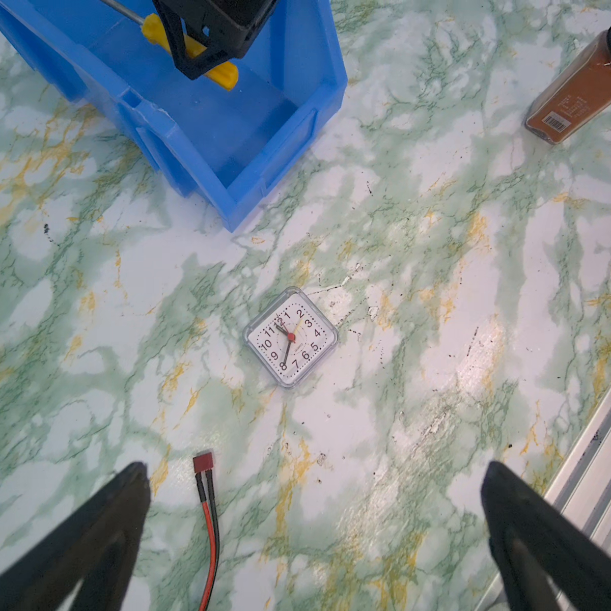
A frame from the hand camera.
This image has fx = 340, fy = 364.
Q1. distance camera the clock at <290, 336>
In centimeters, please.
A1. Roughly 27.0 centimeters from the viewpoint.

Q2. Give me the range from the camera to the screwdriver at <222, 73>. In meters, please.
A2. 0.252 meters or so.

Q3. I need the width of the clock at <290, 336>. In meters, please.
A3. Close to 0.059 meters.

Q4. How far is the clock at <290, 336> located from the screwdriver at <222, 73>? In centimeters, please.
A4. It's about 19.1 centimeters.

